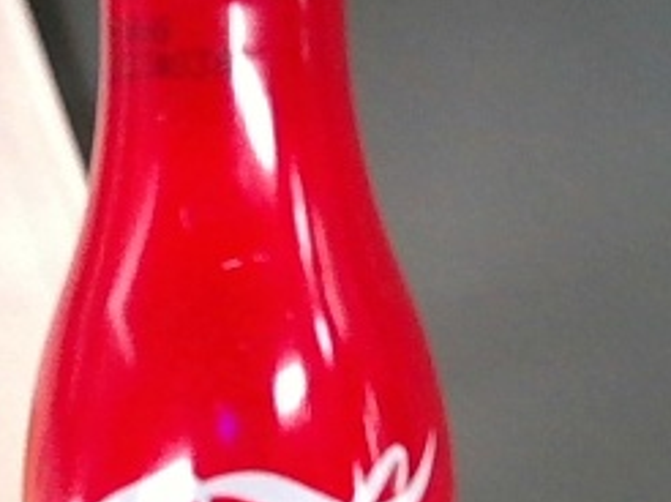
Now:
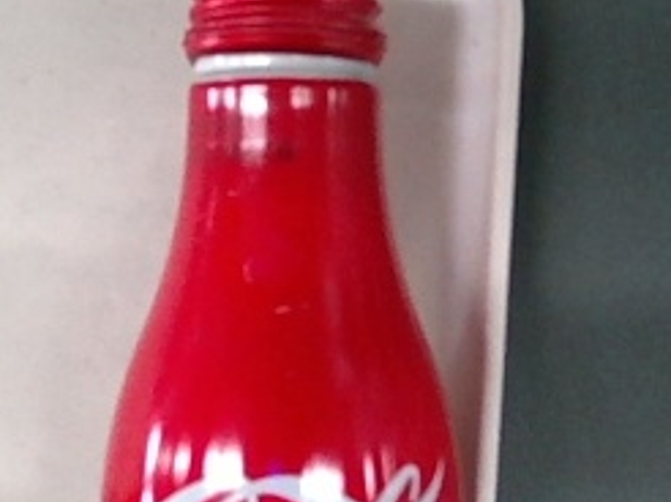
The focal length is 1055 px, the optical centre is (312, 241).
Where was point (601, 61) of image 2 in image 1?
out of view
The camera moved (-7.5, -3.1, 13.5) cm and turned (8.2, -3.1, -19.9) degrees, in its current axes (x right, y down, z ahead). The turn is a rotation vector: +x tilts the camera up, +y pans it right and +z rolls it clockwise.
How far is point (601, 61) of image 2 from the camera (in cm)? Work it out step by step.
Same point in image 1: out of view, so can't triangulate
Depth: about 18.2 cm
